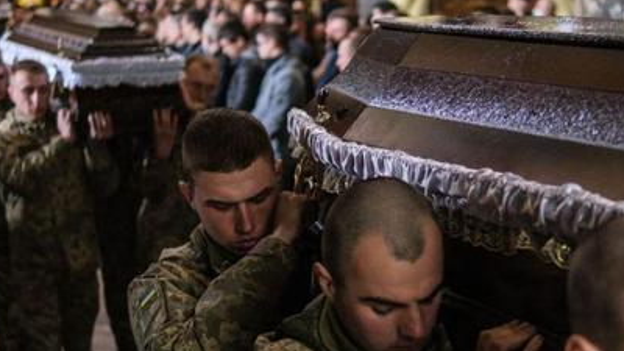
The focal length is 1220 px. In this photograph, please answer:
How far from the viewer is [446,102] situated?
2.32 m

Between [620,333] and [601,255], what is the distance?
0.09 metres

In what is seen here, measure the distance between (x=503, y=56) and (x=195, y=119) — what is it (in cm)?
65

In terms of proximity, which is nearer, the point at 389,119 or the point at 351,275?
the point at 351,275

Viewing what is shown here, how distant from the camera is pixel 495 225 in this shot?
1.91m

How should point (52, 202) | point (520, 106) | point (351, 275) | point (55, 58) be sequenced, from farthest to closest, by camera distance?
1. point (55, 58)
2. point (52, 202)
3. point (520, 106)
4. point (351, 275)

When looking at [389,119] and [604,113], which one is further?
[389,119]

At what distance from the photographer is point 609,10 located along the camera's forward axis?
8.08 m

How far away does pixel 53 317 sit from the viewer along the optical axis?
4834mm

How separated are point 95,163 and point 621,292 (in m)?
3.95

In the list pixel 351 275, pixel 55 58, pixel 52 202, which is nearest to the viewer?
pixel 351 275

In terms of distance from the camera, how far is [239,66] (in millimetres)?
7252

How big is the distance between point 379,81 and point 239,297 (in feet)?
2.23

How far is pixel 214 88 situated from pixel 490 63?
364 cm

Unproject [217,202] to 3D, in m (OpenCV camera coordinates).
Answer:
(-0.18, 0.05, 2.39)

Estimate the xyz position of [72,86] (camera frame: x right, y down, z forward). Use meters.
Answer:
(-0.98, -0.36, 5.16)

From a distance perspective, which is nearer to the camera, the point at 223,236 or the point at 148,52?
the point at 223,236

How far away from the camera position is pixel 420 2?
10136 millimetres

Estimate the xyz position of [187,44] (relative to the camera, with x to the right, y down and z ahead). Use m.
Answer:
(-0.99, -1.06, 10.03)

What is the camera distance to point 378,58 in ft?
9.17

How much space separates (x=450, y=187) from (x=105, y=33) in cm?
389

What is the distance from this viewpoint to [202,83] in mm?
5665

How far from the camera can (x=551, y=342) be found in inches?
71.1
